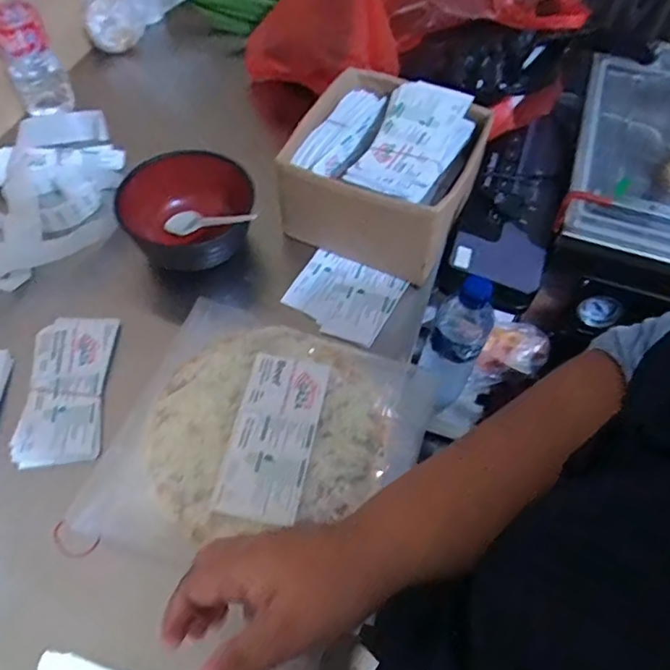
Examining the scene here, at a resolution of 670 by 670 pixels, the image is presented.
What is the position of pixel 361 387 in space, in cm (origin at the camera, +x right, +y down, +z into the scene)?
(2.4, 4.7, 50.7)

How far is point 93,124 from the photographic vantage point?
2.363 ft

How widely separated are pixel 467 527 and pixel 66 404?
39.7cm

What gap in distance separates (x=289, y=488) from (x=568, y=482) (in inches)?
8.31

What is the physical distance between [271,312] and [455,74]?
337 mm

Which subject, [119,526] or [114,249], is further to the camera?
[114,249]

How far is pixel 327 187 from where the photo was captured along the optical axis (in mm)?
561

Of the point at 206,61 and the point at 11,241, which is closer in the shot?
the point at 11,241

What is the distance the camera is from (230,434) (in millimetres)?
468

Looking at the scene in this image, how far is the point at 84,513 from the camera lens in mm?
470

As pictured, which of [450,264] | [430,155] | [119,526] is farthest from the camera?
[450,264]

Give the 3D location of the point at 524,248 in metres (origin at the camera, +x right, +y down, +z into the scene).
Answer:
(0.223, -0.101, 0.662)

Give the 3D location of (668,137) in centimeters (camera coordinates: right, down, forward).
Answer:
(39.2, -23.2, 66.4)

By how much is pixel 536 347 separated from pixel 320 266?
0.302m

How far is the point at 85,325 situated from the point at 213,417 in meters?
0.197

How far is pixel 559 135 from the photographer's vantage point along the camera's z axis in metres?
0.738

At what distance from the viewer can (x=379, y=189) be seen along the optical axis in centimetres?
55.4

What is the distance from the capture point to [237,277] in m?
0.633

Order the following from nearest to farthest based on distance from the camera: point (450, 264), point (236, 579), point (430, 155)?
point (236, 579)
point (430, 155)
point (450, 264)

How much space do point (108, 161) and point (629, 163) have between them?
0.645m

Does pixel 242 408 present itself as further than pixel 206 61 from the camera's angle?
No

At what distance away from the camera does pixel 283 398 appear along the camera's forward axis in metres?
0.482

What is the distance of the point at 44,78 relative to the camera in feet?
2.376
